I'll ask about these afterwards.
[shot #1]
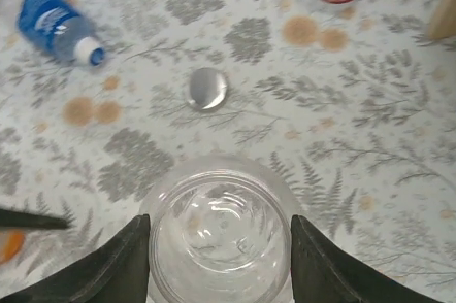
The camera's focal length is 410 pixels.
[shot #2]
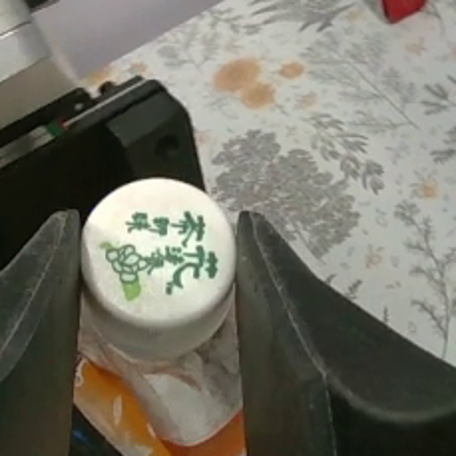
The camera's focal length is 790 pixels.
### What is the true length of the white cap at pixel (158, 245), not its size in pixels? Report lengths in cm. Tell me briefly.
It measures roughly 3.1 centimeters.

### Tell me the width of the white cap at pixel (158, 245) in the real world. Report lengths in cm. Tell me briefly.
roughly 2.1 centimeters

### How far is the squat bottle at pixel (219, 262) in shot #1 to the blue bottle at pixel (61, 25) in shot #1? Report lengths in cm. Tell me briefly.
Estimated: 42.6 centimeters.

